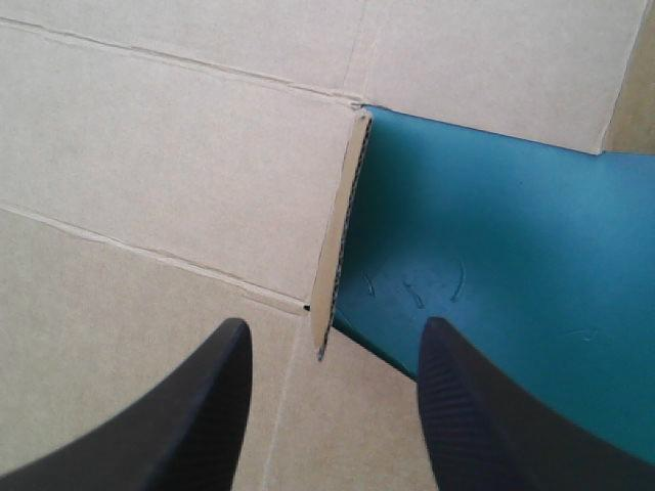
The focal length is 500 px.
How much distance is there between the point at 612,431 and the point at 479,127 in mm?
139

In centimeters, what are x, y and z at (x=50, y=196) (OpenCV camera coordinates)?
(-15.5, -1.4, 28.7)

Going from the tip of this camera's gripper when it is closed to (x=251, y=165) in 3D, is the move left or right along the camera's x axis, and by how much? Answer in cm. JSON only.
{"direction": "left", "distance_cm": 3.8}

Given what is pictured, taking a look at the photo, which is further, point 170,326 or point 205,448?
point 170,326

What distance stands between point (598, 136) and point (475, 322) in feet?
0.30

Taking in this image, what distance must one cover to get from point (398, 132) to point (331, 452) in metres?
0.16

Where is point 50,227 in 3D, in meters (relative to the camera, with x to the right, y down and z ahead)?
(-0.156, 0.003, 0.289)

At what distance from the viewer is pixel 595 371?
0.21 meters

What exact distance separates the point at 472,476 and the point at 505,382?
17mm

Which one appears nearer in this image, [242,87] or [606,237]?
[606,237]

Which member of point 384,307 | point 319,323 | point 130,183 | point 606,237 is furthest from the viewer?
point 130,183

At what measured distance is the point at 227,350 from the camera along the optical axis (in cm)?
10.0

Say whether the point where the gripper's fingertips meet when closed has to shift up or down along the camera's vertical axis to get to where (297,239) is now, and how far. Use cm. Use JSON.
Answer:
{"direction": "up", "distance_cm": 2.3}

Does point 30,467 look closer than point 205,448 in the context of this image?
Yes

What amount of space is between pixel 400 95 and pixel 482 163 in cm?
4.6

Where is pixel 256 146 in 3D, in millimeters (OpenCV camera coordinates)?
(-34, -37, 245)

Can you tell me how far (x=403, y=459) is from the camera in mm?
241

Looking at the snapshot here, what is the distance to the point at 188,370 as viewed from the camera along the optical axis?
0.304 ft

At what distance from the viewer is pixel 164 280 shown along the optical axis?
27.0 cm

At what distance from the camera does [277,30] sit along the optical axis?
0.773 ft

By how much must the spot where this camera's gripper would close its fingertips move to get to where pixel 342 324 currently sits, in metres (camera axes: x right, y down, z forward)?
(0.006, 0.018, 0.122)

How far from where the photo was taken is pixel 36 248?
0.966 feet

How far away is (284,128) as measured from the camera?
0.788ft

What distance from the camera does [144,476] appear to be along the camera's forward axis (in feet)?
0.20

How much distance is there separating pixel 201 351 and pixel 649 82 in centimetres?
19.1

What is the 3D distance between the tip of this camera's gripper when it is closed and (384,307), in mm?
117

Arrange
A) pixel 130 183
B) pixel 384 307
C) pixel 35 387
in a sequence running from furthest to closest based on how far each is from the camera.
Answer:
pixel 35 387 → pixel 130 183 → pixel 384 307
